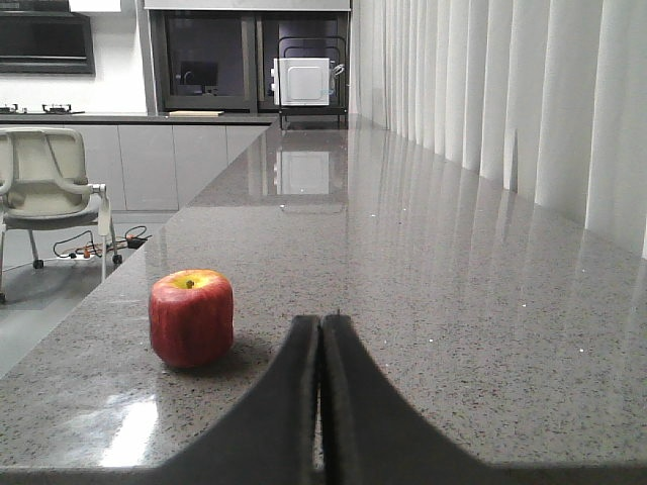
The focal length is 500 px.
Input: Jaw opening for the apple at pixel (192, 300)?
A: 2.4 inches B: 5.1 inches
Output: A: 2.4 inches
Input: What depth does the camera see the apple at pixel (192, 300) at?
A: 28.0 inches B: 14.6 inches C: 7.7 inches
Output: B: 14.6 inches
